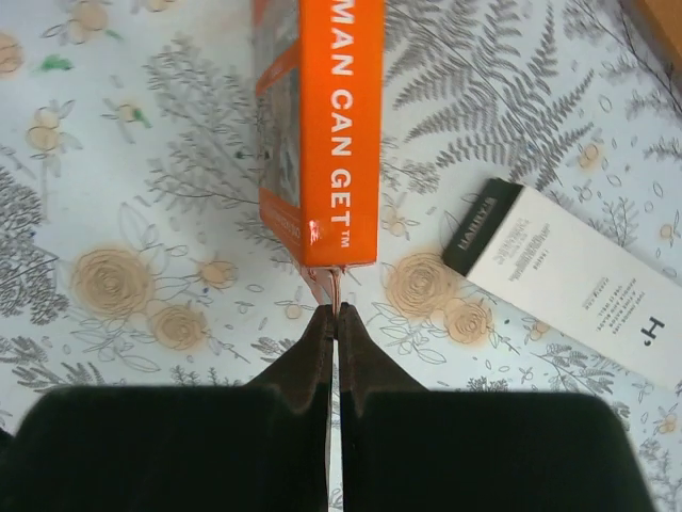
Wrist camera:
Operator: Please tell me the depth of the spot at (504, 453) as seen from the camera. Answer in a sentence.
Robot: The distance between the lens and the spot at (504, 453) is 30 mm.
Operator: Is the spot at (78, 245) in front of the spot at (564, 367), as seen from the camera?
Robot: yes
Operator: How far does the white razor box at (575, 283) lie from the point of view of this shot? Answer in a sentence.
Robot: Looking through the camera, the white razor box at (575, 283) is about 223 mm away.
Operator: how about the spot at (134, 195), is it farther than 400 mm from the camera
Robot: no
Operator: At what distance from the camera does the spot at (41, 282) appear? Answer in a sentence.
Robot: The distance between the lens and the spot at (41, 282) is 216 mm.
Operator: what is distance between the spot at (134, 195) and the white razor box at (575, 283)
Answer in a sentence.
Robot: Measured in 3D, the distance from the spot at (134, 195) to the white razor box at (575, 283) is 235 mm.
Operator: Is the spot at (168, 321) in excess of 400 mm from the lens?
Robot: no
